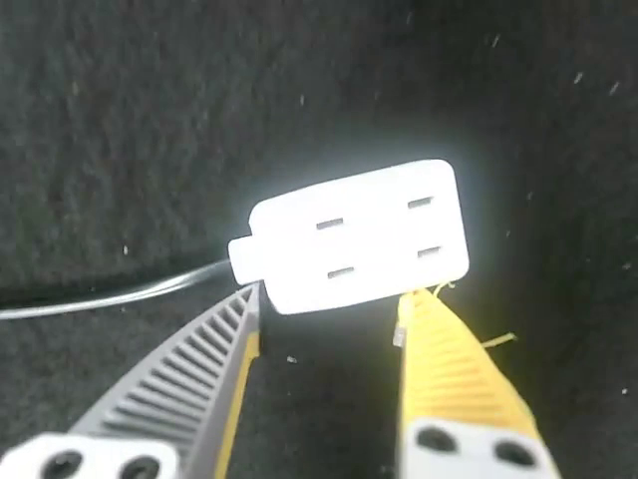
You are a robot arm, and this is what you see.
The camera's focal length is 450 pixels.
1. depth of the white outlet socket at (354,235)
114mm
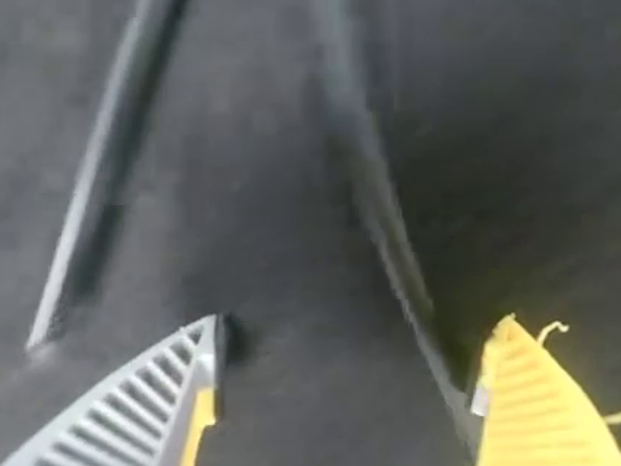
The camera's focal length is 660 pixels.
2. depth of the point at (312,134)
115mm
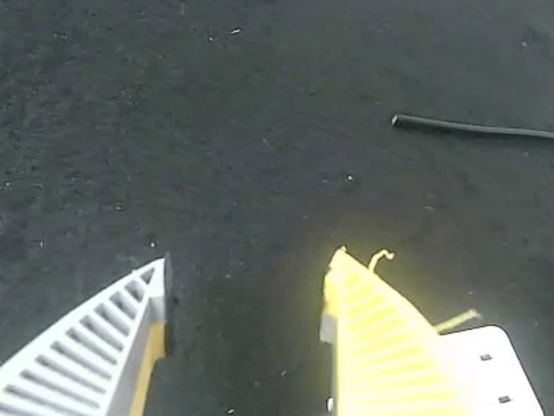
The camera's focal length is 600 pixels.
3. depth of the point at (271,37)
259mm
